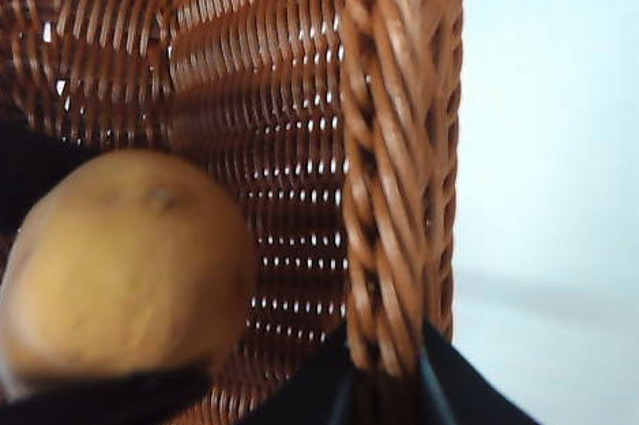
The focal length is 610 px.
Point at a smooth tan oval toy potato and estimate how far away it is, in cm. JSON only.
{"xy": [131, 270], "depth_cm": 15.1}
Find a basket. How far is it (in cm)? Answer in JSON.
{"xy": [263, 36], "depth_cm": 21.3}
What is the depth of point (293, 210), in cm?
20.7
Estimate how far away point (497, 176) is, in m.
0.31
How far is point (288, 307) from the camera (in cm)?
20.9
